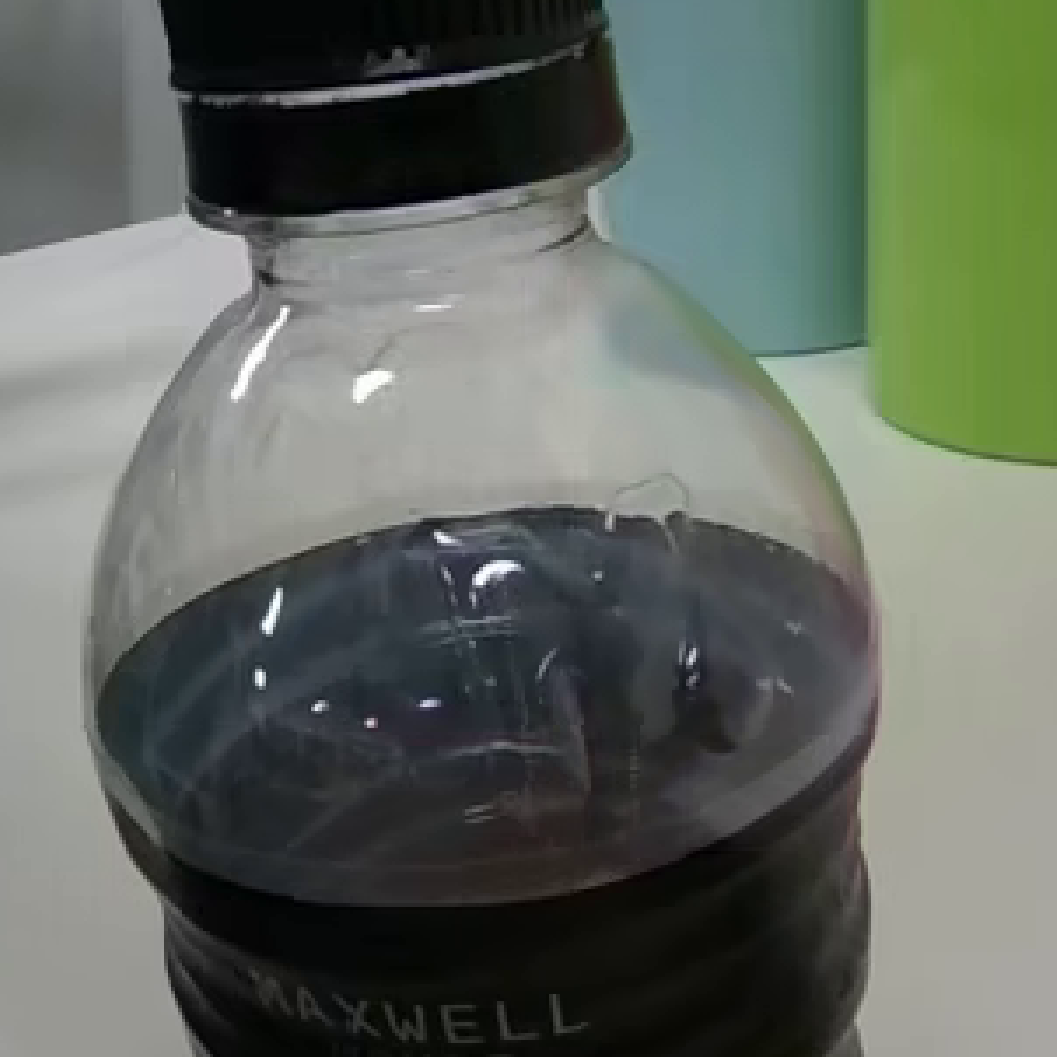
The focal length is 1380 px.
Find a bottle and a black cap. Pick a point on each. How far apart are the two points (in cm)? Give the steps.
Bottle: pixel (484, 719), depth ≈ 9.5 cm
Black cap: pixel (432, 5), depth ≈ 8.4 cm
Difference in the image plane ≈ 4.4 cm
Depth difference = 9.5 − 8.4 = 1.1 cm
Straight-line distance = √(difference in the image plane² + depth difference²) = √(4.4² + 1.1²) = 4.5 cm
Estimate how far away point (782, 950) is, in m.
0.11
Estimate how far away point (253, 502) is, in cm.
9.9
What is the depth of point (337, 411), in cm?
9.8
